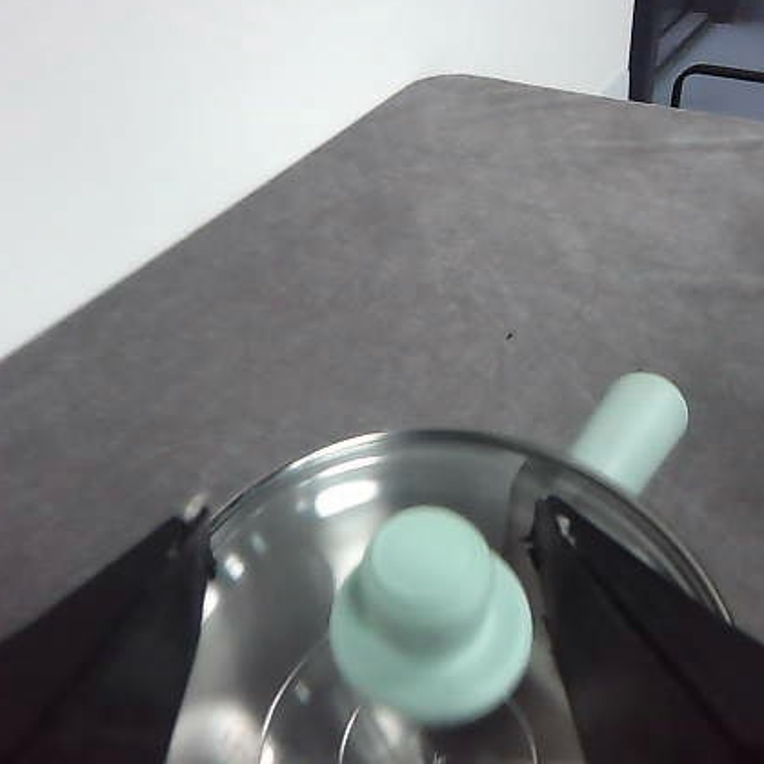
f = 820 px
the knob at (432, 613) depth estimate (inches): 7.4
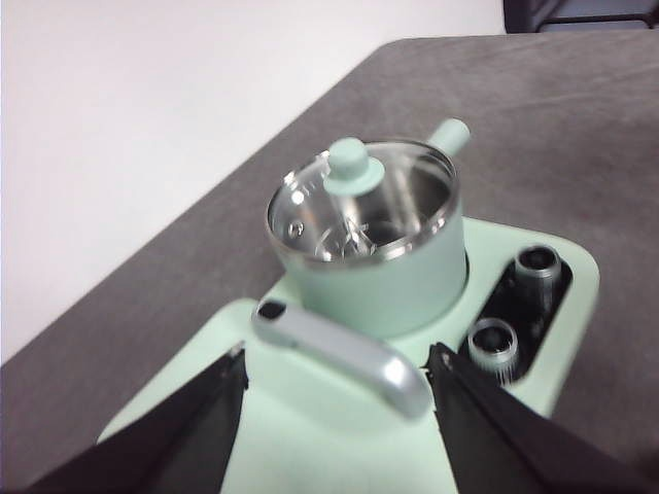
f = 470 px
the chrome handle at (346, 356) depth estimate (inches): 11.5
